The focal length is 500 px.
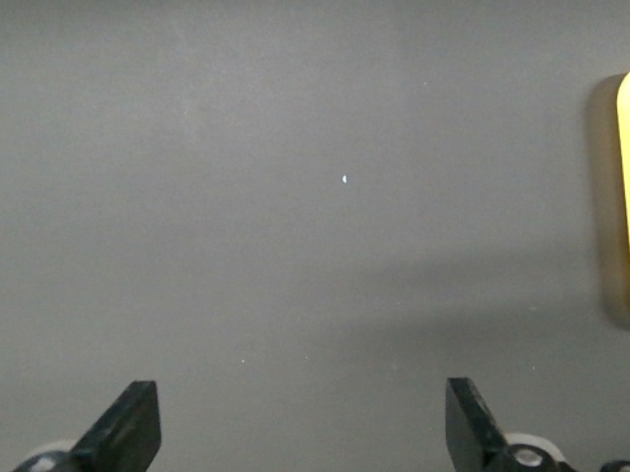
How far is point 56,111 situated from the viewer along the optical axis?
1.644 ft

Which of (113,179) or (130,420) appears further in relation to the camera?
(113,179)

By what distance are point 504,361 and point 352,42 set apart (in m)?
0.363

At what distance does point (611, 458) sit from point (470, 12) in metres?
0.494

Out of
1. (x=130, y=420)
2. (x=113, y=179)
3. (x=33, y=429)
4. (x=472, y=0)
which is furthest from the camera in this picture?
(x=33, y=429)

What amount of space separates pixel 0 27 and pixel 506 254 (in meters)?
0.555

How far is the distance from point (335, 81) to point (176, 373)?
0.345 meters

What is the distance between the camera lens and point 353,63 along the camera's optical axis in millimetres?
482

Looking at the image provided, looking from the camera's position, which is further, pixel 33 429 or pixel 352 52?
pixel 33 429

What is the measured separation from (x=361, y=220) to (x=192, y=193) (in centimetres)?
17.3

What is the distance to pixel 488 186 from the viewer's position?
0.493 metres

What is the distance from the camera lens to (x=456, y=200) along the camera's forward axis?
0.496m

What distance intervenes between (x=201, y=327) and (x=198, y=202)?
0.131 m

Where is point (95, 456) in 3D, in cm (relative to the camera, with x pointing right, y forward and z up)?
(-5.1, 11.8, -5.1)

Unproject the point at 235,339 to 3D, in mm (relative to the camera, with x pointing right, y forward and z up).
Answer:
(-83, 525, -109)

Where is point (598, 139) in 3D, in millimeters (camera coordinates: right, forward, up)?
(285, 481, 97)

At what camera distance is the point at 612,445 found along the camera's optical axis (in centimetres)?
52.3

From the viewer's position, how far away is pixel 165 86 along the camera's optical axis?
49.3 centimetres

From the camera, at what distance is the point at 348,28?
1.570 ft

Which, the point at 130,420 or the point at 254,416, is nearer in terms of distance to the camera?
the point at 130,420

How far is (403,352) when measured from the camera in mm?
519

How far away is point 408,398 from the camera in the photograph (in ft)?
1.725

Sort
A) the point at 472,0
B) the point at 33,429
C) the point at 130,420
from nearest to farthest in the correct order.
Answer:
the point at 130,420
the point at 472,0
the point at 33,429
